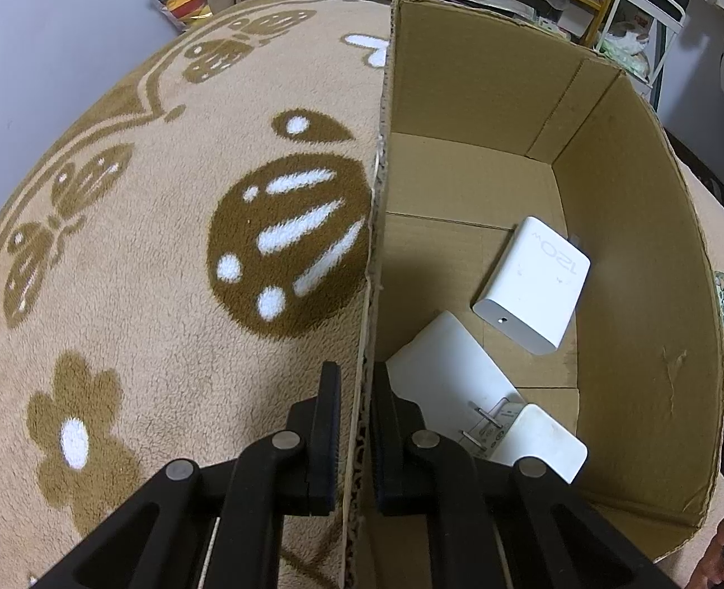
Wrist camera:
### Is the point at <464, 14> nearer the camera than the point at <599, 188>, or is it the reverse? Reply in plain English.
the point at <464, 14>

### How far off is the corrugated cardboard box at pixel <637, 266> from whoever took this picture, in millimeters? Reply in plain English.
It's roughly 138mm from the lens.

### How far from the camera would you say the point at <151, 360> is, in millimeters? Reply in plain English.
173mm or so.

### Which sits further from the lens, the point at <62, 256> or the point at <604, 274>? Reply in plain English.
The more distant is the point at <62, 256>.

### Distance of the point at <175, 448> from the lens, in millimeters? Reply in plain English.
It's about 157mm away.

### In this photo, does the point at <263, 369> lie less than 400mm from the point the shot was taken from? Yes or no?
Yes

